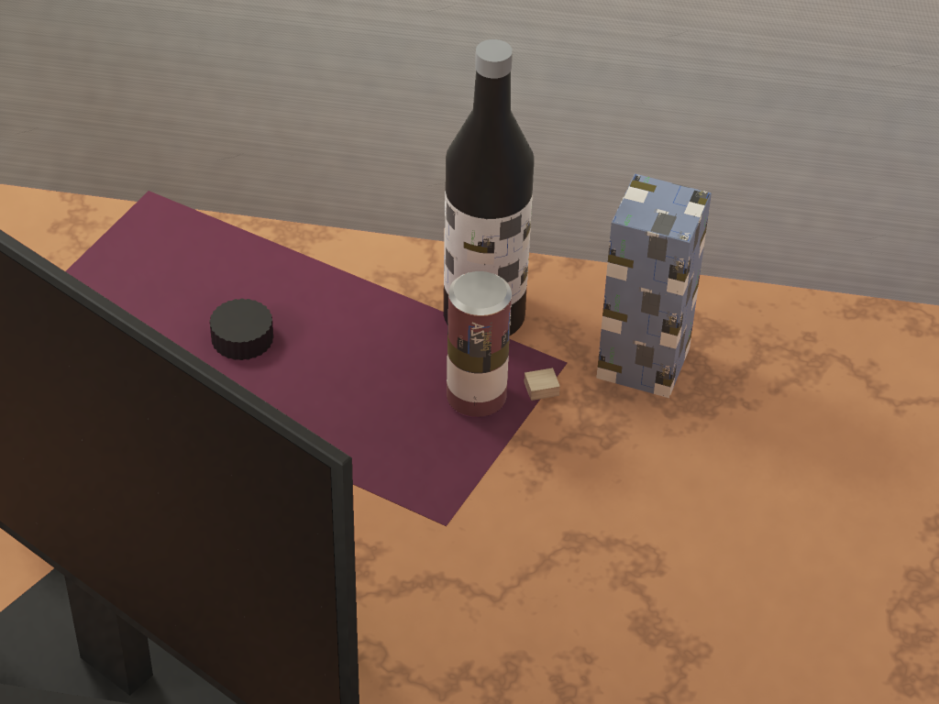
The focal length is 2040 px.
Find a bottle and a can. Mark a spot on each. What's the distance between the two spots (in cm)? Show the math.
Bottle: pixel (490, 186), depth ~ 172.2 cm
Can: pixel (478, 344), depth ~ 171.9 cm
Gap across the image ~ 13.4 cm
Depth gap = 172.2 - 171.9 = 0.3 cm
Total distance = sqrt(gap across the image**2 + depth gap**2) = sqrt(13.4**2 + 0.3**2) = 13.4 cm
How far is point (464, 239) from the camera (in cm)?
177.4
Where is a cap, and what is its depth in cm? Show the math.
Pixel: (241, 329)
Opposite edges: (210, 329), (272, 329)
Apparent span = 272 - 210 = 62 px
Physical span ~ 5.6 cm
Distance = focal length * physical span / apparent span = 2040 * 5.6 / 62 = 184.3 cm
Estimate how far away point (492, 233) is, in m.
1.760
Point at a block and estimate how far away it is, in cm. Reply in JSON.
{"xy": [542, 384], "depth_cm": 180.3}
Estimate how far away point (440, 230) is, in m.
2.365
